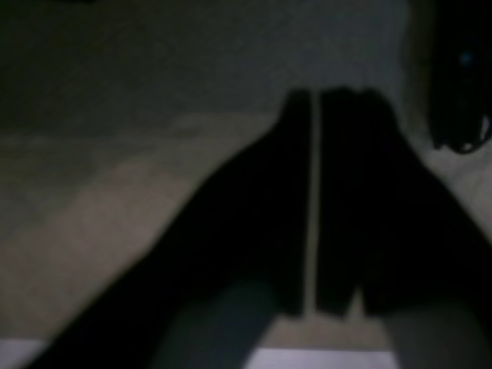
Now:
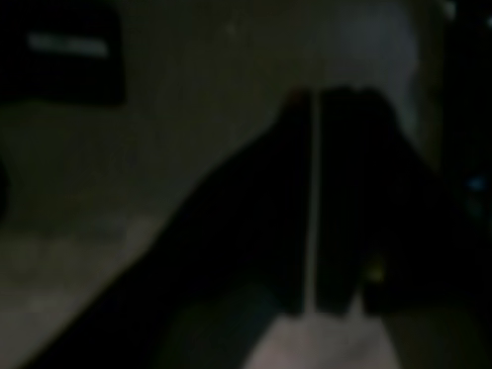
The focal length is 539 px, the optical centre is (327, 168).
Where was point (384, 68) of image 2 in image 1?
out of view
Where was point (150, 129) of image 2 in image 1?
[131, 23]
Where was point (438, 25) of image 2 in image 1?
out of view
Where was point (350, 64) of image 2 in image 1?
out of view
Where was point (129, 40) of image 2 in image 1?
out of view
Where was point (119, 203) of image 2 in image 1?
[105, 99]
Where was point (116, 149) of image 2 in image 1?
[96, 44]
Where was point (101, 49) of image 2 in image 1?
out of view
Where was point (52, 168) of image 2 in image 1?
[33, 64]
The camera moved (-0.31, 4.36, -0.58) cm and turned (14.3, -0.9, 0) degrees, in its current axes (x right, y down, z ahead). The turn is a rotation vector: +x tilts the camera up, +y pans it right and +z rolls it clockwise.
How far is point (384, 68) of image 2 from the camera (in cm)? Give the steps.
In image 1: out of view, so can't triangulate
Depth by eye ≈ 68.2 cm
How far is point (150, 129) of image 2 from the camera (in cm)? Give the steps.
In image 1: (131, 23)
Lens distortion: small
Without the rotation = (131, 23) rotated by (-14.3, 0.9, 0) degrees = (147, 161)
Disparity in y = 161 − 129 = 32 px
Pixels from centre = 161 − 168 = -7 px
Depth = (focal length × move down − pixels from centre × move ahead) ÷ disparity = (539 × 4.36 − (-7) × (-0.58)) ÷ 32 = (2350.04 − 4.06) ÷ 32 = 2345.98 ÷ 32 = 73.3 cm
